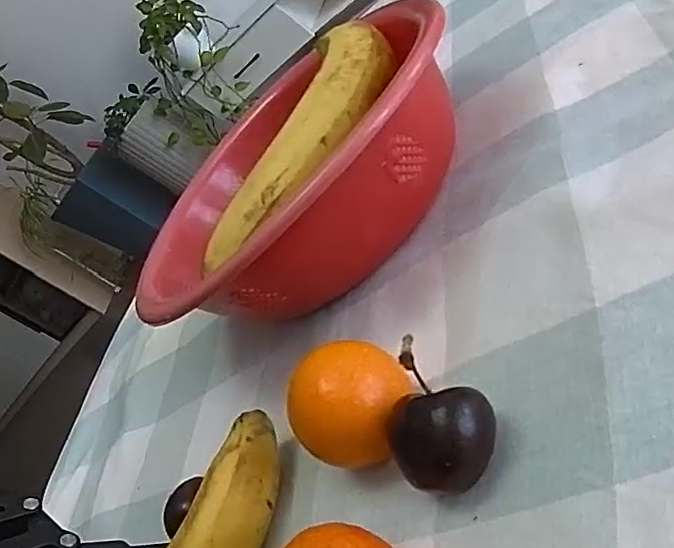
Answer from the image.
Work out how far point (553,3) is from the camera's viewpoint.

around 11.5 inches

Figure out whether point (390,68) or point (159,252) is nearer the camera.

point (390,68)

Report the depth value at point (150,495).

around 11.8 inches

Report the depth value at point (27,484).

around 106.9 inches

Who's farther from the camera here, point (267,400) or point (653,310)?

point (267,400)

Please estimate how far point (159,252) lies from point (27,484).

around 118.0 inches

